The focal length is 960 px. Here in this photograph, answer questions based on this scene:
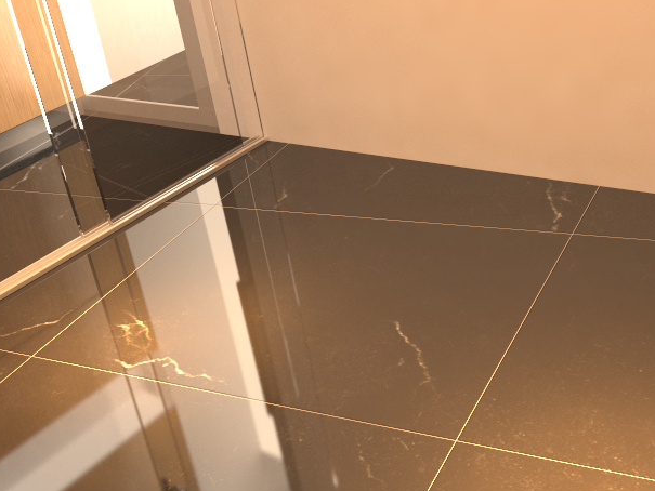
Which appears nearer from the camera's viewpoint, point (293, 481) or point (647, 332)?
point (293, 481)

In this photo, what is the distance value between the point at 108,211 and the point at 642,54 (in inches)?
74.5

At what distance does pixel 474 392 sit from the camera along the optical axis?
2.34 metres

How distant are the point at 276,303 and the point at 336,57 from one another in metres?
1.19

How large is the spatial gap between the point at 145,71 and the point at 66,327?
1070mm

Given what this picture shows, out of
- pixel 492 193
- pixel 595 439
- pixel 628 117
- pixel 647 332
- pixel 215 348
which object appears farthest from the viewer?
pixel 492 193

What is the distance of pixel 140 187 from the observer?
3593 millimetres

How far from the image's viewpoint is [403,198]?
11.0 feet

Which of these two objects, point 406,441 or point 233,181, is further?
point 233,181

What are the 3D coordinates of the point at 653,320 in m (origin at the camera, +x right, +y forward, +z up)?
(0.83, 2.49, -0.19)

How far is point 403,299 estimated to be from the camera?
2.77m

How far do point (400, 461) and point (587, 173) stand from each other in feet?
4.75

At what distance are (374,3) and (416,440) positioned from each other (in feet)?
5.83

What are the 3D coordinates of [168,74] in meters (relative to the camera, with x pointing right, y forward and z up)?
(-0.60, 3.60, 0.65)

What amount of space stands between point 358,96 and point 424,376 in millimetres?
1534

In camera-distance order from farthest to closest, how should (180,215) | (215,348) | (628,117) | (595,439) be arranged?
(180,215) → (628,117) → (215,348) → (595,439)

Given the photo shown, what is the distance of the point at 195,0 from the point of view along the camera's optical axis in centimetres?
365

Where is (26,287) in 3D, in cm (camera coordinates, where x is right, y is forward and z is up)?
(-103, 324, -14)

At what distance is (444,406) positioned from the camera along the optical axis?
7.59ft

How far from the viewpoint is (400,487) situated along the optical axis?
209 centimetres

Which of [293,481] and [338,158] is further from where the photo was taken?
[338,158]

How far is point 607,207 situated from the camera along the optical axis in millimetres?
3064

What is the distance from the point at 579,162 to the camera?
10.5 ft
